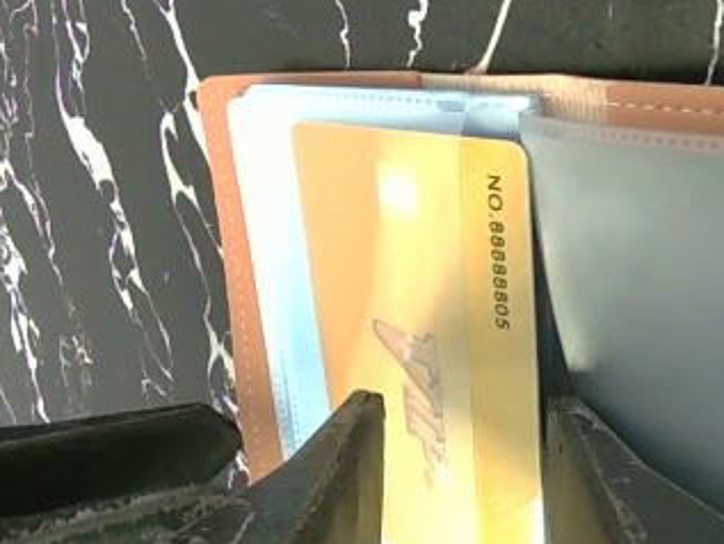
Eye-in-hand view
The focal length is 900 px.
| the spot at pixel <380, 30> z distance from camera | 158 mm. |
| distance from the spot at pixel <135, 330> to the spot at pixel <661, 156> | 196 mm. |
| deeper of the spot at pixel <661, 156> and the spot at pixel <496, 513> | The spot at pixel <496, 513>. |
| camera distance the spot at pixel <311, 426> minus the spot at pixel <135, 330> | -88 mm. |
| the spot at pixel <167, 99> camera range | 220 mm. |
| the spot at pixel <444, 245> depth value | 143 mm. |
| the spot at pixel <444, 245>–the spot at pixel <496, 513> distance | 48 mm. |
